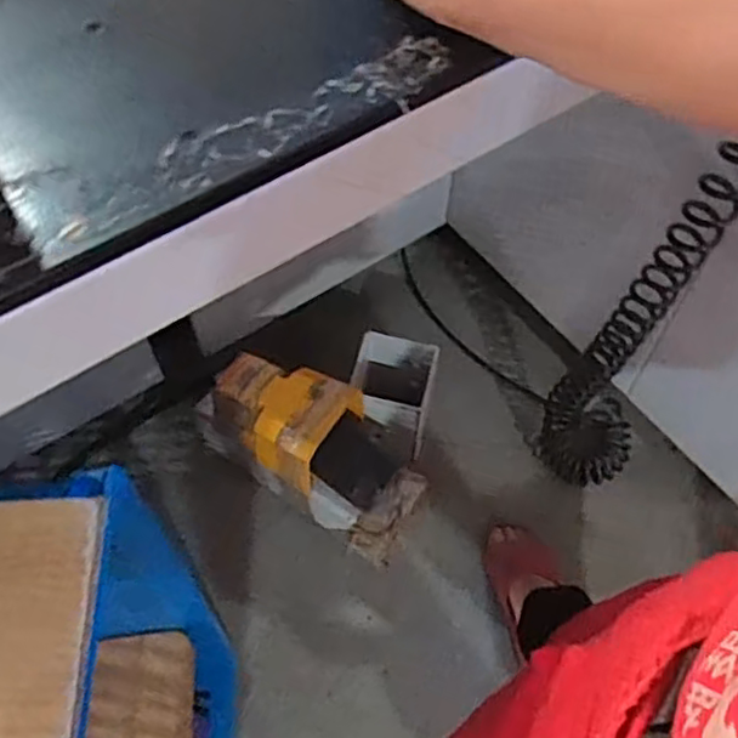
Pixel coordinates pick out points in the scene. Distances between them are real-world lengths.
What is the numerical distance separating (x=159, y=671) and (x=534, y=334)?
2.900 ft

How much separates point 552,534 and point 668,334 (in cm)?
39.1

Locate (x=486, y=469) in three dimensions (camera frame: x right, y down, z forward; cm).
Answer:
(20.3, 17.4, 134.4)

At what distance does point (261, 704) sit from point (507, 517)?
1.621 feet

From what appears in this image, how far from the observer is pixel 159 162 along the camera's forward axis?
370mm

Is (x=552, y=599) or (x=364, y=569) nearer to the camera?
(x=552, y=599)

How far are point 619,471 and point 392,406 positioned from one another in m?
0.429

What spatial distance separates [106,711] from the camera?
36.49 inches

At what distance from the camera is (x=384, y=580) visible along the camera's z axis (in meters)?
1.247

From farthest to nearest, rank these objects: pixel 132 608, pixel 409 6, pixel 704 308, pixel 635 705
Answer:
pixel 704 308 > pixel 132 608 > pixel 409 6 > pixel 635 705

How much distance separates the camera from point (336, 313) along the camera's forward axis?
1.482 meters

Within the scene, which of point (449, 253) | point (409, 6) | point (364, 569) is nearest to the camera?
point (409, 6)

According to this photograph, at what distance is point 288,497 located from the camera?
51.62 inches

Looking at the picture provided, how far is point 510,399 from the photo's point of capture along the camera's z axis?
4.652 feet

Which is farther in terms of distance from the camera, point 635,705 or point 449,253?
point 449,253

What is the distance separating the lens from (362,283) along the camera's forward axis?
1519mm

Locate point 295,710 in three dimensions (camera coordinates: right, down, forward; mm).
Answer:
(-107, 500, 1134)

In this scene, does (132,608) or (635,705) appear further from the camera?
(132,608)

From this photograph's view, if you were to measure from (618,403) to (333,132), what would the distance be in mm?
1116

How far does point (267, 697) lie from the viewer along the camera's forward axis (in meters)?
1.130

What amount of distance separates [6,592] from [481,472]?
0.932 metres

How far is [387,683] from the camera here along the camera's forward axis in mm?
1146

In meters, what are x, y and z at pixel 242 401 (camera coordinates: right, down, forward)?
(-0.188, 0.048, 1.148)
